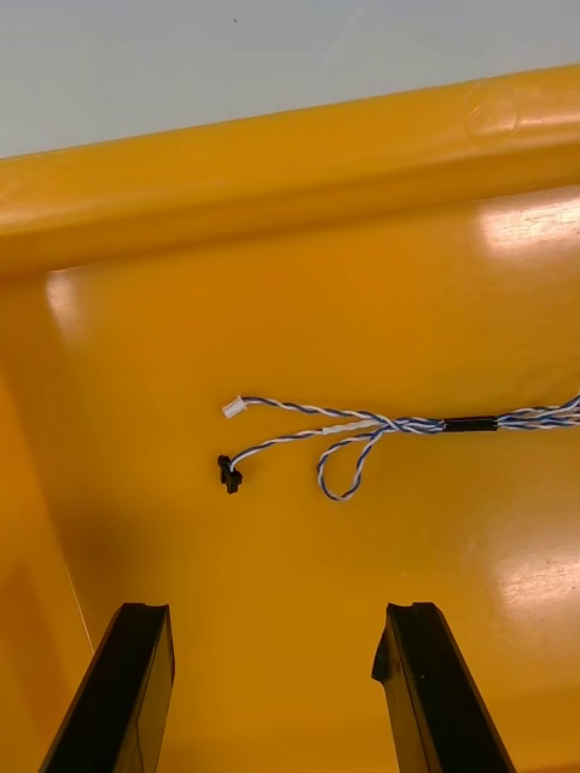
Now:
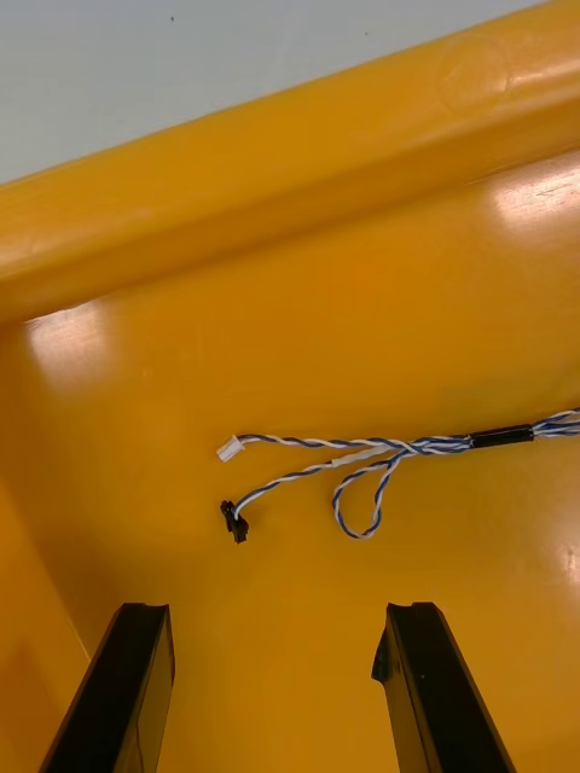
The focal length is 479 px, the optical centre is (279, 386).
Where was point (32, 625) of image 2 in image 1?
[32, 548]
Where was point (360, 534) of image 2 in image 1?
[339, 496]
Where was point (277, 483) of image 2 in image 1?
[271, 443]
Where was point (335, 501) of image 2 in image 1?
[320, 466]
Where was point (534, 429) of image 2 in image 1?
[498, 420]
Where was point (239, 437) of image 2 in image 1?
[244, 398]
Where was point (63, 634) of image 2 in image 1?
[56, 563]
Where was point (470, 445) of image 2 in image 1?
[443, 428]
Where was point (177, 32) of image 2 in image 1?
[238, 33]
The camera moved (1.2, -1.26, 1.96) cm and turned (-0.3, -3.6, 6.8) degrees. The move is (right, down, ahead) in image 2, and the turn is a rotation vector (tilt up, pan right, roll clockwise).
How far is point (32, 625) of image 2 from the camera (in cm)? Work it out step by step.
Match in image 1: (32, 548)
Lens distortion: small
Without the rotation = (32, 548) rotated by (0.3, 3.6, -6.8) degrees = (89, 566)
Shift in y = 566 - 625 = -59 px
Pixels from centre = 566 - 386 = 180 px
Depth = (focal length × move down - pixels from centre × move ahead) / shift = (479 × (-1.26) - 180 × 1.96) / (-59) = (-603.54 - 352.8) / (-59) = -956.34 / (-59) = 16.2 cm
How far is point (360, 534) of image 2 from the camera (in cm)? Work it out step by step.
Match in image 1: (339, 496)
Lens distortion: small
Without the rotation = (339, 496) rotated by (0.3, 3.6, -6.8) degrees = (382, 485)
Shift in y = 485 - 534 = -49 px
Pixels from centre = 485 - 386 = 99 px
Depth = (focal length × move down - pixels from centre × move ahead) / shift = (479 × (-1.26) - 99 × 1.96) / (-49) = (-603.54 - 194.04) / (-49) = -797.58 / (-49) = 16.3 cm
